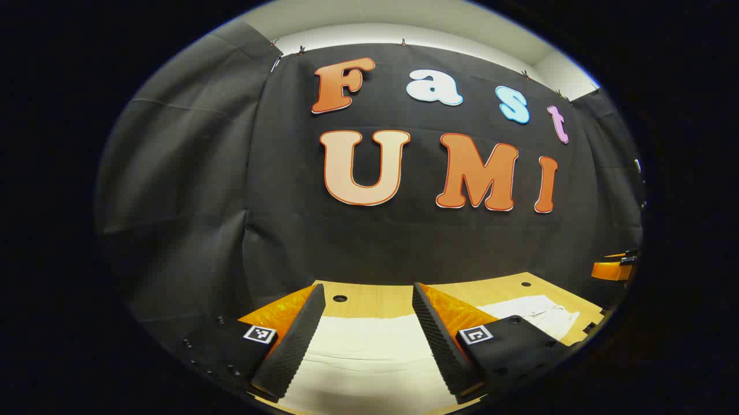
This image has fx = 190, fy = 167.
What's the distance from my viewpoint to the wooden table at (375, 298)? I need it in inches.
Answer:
25.5 inches
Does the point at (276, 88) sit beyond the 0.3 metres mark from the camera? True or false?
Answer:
True
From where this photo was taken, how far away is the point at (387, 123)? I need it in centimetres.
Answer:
66.2 centimetres
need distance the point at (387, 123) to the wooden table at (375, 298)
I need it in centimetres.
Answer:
79.1 centimetres
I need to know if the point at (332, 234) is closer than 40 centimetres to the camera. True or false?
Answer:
False
